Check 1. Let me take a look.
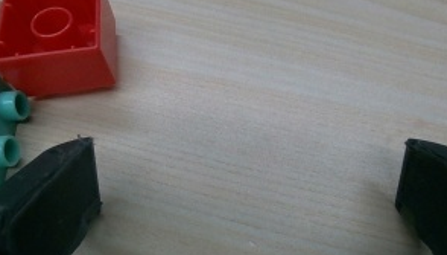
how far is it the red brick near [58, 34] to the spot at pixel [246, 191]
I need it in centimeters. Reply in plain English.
The red brick near [58, 34] and the spot at pixel [246, 191] are 7.5 cm apart.
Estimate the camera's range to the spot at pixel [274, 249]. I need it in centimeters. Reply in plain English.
The spot at pixel [274, 249] lies at roughly 9.3 cm from the camera.
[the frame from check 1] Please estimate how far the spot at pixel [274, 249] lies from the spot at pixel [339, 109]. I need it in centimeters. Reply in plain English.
Measured point to point, the spot at pixel [274, 249] and the spot at pixel [339, 109] are 5.3 cm apart.
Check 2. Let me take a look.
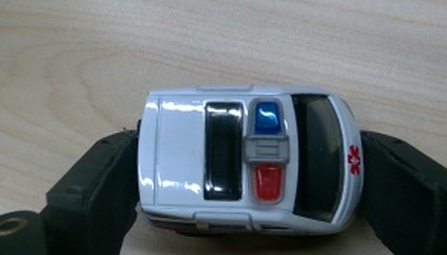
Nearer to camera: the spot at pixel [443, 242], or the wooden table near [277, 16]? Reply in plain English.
In the comparison between the spot at pixel [443, 242] and the wooden table near [277, 16], the closer to the camera is the spot at pixel [443, 242].
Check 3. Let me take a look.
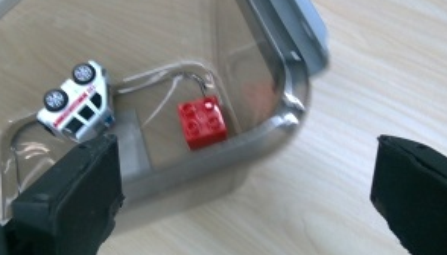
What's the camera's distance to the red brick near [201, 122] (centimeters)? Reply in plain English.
The depth at the red brick near [201, 122] is 25.0 cm.
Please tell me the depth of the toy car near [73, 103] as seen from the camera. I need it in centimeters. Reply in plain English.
Looking through the camera, the toy car near [73, 103] is about 23.8 cm away.
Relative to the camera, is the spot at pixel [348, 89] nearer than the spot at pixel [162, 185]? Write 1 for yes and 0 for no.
0
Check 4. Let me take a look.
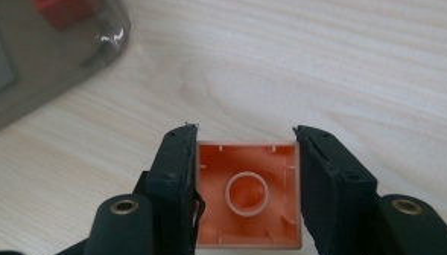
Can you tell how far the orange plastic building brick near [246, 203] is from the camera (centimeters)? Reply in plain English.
From the look of it, the orange plastic building brick near [246, 203] is 9.3 cm from the camera.
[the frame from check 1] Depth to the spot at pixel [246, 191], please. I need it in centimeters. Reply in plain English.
Looking through the camera, the spot at pixel [246, 191] is about 10.1 cm away.
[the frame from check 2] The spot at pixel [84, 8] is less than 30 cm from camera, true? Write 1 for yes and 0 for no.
1
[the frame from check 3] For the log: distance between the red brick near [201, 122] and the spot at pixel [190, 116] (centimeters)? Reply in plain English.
The actual distance between the red brick near [201, 122] and the spot at pixel [190, 116] is close to 1.0 cm.
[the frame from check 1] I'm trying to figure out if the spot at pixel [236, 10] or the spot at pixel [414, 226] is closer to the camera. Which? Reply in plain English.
Of the two, the spot at pixel [236, 10] and the spot at pixel [414, 226], the one nearest the camera is the spot at pixel [414, 226].
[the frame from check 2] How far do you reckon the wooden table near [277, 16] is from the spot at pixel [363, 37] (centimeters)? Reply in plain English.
The direct distance between the wooden table near [277, 16] and the spot at pixel [363, 37] works out to 3.1 cm.
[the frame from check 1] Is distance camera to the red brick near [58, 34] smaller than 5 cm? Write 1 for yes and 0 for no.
0
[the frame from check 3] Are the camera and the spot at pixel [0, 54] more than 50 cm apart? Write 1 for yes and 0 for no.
0
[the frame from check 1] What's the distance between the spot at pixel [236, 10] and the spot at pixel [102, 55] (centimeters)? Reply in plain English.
The 3D distance between the spot at pixel [236, 10] and the spot at pixel [102, 55] comes to 6.2 cm.
